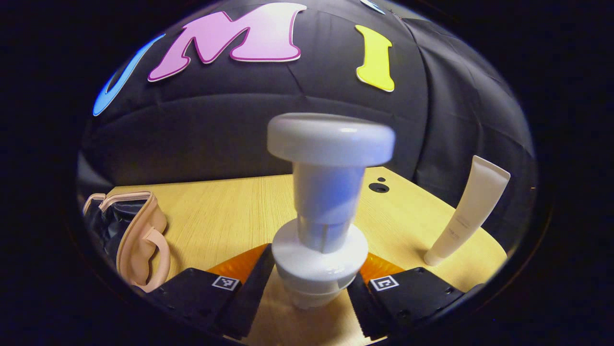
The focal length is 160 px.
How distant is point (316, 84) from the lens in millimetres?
305

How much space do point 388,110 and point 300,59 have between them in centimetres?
31.0

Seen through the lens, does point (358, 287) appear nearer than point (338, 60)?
Yes

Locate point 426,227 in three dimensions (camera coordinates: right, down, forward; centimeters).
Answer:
(24.2, 12.0, 23.9)

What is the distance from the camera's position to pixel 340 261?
7.7 cm

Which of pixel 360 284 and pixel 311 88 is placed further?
pixel 311 88

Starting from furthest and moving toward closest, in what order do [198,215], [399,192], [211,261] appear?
[399,192]
[198,215]
[211,261]

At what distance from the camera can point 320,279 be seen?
70 mm

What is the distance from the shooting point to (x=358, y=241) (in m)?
0.089

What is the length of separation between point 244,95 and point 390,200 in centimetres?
43.3

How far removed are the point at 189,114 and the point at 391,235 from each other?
1.675ft

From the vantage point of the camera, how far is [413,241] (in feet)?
0.685

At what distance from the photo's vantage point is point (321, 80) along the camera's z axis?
30.3 centimetres

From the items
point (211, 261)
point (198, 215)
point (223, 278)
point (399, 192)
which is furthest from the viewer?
point (399, 192)

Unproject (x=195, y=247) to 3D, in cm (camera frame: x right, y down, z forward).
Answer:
(-18.6, 13.2, 17.5)

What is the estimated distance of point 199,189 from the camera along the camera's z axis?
334 millimetres

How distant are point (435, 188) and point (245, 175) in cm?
78.0

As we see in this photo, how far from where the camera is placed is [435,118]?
453mm

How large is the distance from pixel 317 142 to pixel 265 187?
350 millimetres

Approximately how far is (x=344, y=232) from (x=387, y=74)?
1.707ft

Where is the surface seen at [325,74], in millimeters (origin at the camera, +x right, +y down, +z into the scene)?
(37, -277, 296)

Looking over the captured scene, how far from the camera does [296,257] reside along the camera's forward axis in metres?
0.080

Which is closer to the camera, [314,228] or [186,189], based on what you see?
[314,228]
